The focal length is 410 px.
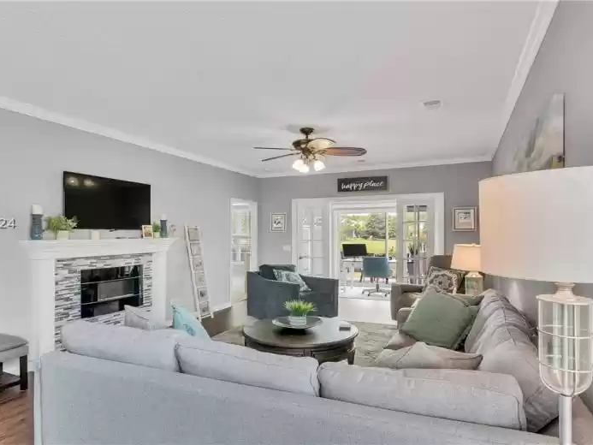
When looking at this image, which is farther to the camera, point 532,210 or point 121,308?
point 121,308

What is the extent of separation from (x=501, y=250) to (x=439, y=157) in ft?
18.8

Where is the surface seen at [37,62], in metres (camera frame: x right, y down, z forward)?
(-1.81, -1.12, 2.81)

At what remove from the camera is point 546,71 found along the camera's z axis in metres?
2.28

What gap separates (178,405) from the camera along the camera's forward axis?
69.3 inches

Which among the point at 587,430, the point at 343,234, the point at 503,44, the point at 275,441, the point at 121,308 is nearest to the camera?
the point at 587,430

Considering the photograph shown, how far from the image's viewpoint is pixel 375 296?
28.1ft

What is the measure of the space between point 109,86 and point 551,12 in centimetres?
303

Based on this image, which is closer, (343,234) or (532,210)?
(532,210)

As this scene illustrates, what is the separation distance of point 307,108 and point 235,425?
289 cm

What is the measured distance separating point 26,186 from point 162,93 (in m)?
1.65

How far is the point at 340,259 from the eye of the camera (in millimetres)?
9318

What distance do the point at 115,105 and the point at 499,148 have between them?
14.8ft

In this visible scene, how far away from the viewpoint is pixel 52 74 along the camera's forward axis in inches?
120

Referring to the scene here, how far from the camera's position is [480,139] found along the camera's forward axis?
17.0ft

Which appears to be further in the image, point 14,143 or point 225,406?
point 14,143

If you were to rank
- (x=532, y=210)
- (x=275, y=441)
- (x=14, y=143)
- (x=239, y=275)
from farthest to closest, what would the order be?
(x=239, y=275)
(x=14, y=143)
(x=275, y=441)
(x=532, y=210)

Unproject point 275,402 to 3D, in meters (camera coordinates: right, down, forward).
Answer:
(-0.08, 0.70, 1.58)

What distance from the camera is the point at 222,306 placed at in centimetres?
692

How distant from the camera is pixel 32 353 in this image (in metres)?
3.85

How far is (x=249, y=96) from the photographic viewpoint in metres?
3.49

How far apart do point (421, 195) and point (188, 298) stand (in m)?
4.08

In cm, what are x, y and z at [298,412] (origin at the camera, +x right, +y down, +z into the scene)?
(1, 71, 153)
